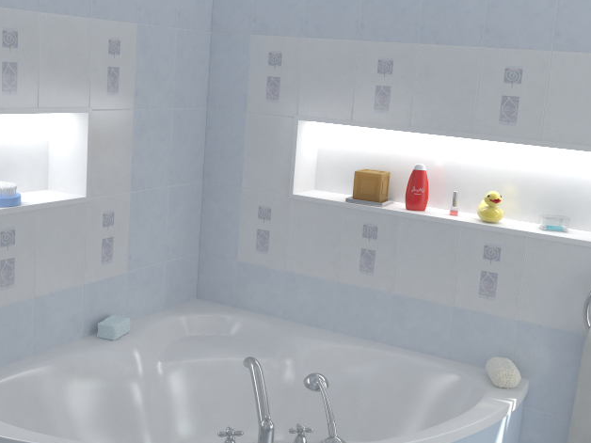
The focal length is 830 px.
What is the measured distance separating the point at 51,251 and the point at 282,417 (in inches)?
44.3

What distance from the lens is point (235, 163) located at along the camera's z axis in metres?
3.69

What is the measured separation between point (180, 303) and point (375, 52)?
4.66 feet

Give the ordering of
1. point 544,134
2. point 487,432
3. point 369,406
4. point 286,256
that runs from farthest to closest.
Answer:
point 286,256 → point 369,406 → point 544,134 → point 487,432

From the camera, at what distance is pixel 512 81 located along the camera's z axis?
3063mm

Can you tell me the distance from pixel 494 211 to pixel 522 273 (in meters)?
0.26

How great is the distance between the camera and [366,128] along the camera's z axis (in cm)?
358

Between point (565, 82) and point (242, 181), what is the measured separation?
143 cm

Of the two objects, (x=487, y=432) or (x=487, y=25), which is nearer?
(x=487, y=432)

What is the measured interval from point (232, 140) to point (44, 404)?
4.58 feet

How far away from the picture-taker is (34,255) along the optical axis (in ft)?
9.68

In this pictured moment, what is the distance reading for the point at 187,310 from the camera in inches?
146

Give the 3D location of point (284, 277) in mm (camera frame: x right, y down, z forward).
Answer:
(-48, 246, 3645)

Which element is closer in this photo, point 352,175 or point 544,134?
point 544,134

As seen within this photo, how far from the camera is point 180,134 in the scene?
11.8 ft

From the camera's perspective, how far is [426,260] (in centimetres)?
331

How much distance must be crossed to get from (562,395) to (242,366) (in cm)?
124

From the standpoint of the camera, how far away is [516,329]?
3.18 m

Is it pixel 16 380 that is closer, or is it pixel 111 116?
pixel 16 380

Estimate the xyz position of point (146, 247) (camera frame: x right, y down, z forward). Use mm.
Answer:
(-628, 111, 3504)

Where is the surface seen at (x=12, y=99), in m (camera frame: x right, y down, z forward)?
(-0.94, -0.41, 2.75)

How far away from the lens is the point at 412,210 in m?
3.38

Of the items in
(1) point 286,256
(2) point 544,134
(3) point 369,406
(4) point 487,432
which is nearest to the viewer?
(4) point 487,432
